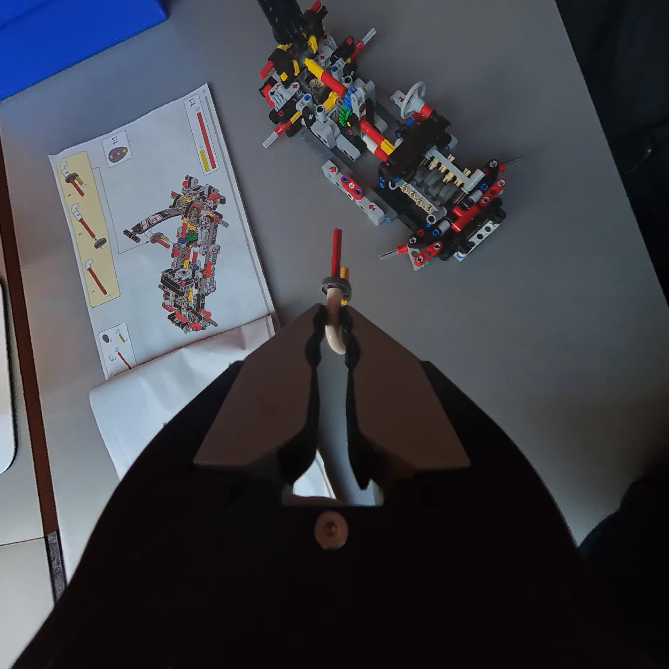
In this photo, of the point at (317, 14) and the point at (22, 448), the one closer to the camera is the point at (317, 14).
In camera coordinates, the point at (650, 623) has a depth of 18 cm.
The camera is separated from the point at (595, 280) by 22 cm.
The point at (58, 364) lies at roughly 30 cm from the camera.
